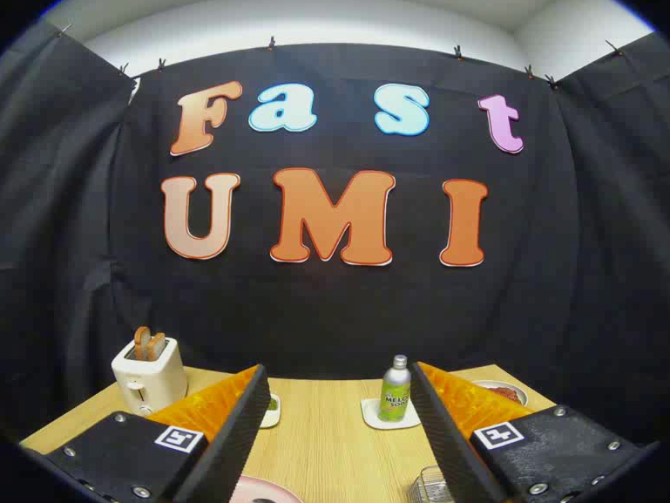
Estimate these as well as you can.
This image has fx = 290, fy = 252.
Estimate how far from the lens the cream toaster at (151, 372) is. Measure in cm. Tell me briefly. Approximately 42 centimeters.
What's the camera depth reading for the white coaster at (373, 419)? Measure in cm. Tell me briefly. Roughly 53 centimeters.
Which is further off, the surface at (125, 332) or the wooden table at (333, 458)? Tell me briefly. The surface at (125, 332), by depth.
